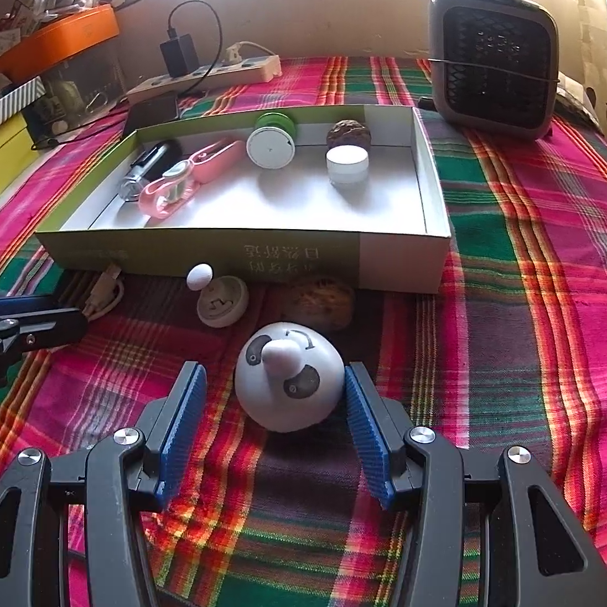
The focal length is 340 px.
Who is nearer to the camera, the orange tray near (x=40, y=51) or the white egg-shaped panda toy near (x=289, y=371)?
white egg-shaped panda toy
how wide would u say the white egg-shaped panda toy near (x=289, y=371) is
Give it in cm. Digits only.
4.0
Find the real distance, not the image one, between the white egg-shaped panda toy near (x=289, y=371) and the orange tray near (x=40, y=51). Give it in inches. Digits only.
25.5
